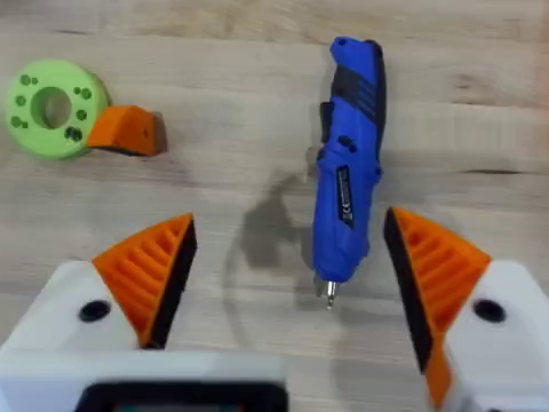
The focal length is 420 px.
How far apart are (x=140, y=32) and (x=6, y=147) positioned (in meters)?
0.168

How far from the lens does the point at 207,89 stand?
386mm

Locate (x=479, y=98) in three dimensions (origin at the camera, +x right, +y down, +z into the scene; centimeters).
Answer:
(18.4, -9.6, 37.1)

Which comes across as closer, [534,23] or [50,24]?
[534,23]

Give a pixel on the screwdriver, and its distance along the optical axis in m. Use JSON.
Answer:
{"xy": [349, 172], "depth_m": 0.337}

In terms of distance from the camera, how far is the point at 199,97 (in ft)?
1.267

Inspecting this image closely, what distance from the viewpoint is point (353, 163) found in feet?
1.110

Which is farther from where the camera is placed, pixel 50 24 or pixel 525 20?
pixel 50 24

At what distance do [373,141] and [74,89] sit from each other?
26.7cm

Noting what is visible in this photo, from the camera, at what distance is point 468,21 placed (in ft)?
1.213

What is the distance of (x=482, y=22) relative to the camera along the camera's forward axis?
36.9cm

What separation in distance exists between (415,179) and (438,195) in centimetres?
2.5

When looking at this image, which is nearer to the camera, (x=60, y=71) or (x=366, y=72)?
(x=366, y=72)

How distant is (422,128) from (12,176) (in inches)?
15.21

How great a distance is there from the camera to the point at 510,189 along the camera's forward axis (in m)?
0.371

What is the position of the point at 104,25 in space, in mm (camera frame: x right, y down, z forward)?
(-159, -169, 390)

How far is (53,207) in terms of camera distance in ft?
1.306

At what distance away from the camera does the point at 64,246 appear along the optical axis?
1.308 ft
